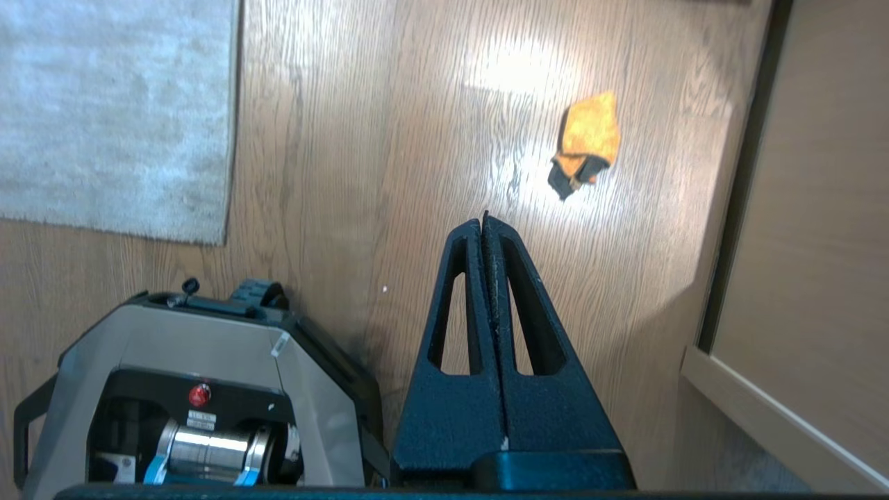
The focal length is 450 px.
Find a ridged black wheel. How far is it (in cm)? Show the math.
Pixel: (260, 292)
Endpoints: (236, 289), (285, 296)
Apparent span = √((285 - 236)² + (296 - 289)²) = 49 px
Actual span ≈ 8.4 cm
Depth = focal length × actual span / apparent span = 450 × 8.4 / 49 = 77.1 cm
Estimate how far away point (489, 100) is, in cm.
78.3
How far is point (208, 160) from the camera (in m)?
0.805
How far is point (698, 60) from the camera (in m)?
0.768
